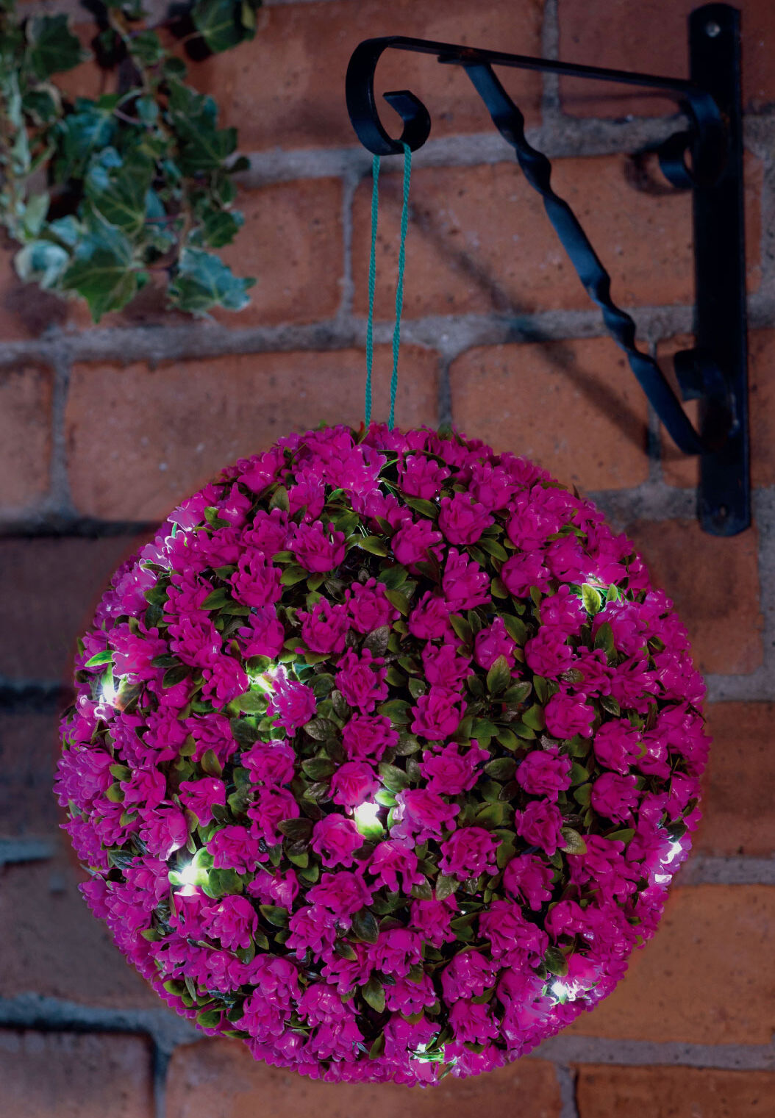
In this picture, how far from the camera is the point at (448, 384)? The z-distance from the camera to the point at (448, 384) is 76.4 centimetres.
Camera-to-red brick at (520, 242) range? The red brick at (520, 242) sits 75.3 centimetres from the camera.
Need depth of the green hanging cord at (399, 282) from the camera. The estimated depth of the green hanging cord at (399, 282) from the camera is 56.6 centimetres.
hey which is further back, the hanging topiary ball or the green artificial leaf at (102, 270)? As for the hanging topiary ball and the green artificial leaf at (102, 270), the farther away is the green artificial leaf.
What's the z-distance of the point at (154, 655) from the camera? The range from the camera to the point at (154, 655) is 50.4 centimetres.
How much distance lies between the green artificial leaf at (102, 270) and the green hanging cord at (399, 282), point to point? From the green artificial leaf at (102, 270) to the green hanging cord at (399, 282) it is 25.3 centimetres.
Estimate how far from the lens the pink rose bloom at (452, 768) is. Relative to the camera, the pink rose bloom at (452, 768) sits at a depth of 47.1 centimetres.
